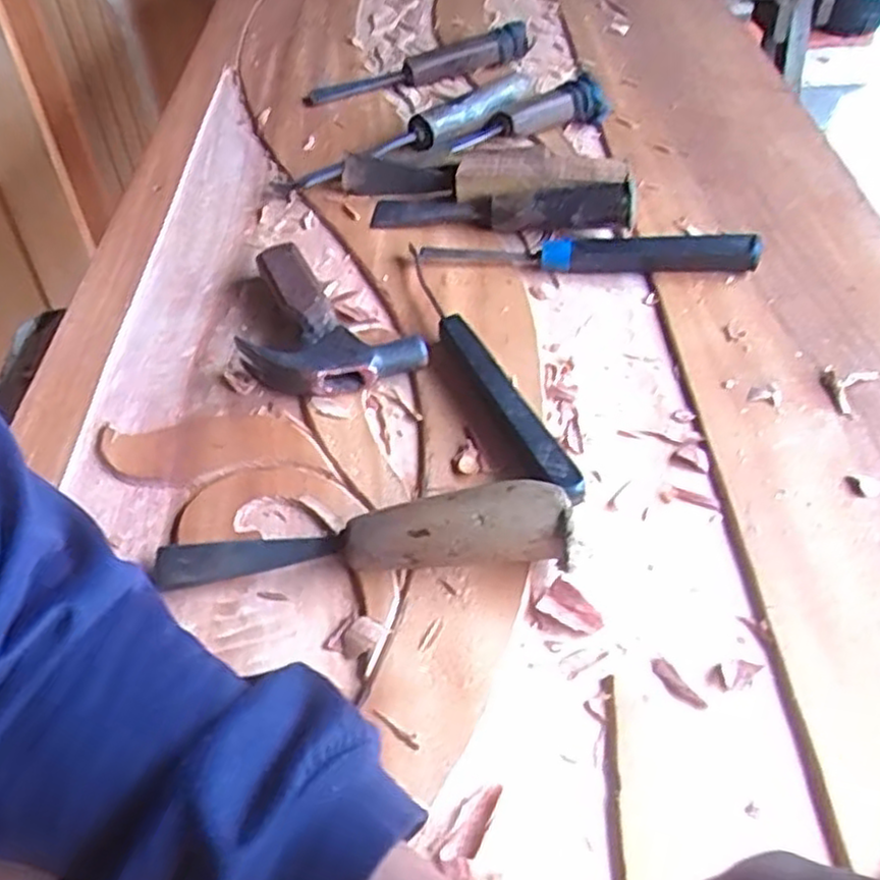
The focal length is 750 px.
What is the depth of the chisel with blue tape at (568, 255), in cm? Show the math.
Endpoints: (417, 253), (762, 253)
Physical span ≈ 24.1 cm
Span in pixels = 762 - 417 = 345 px
Depth = focal length × physical span / span in pixels = 750 × 24.1 / 345 = 52.4 cm
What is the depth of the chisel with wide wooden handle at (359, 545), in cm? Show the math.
Endpoints: (157, 551), (570, 517)
Physical span ≈ 20.1 cm
Span in pixels = √((570 - 157)² + (551 - 517)²) = 414 px
Depth = focal length × physical span / span in pixels = 750 × 20.1 / 414 = 36.4 cm
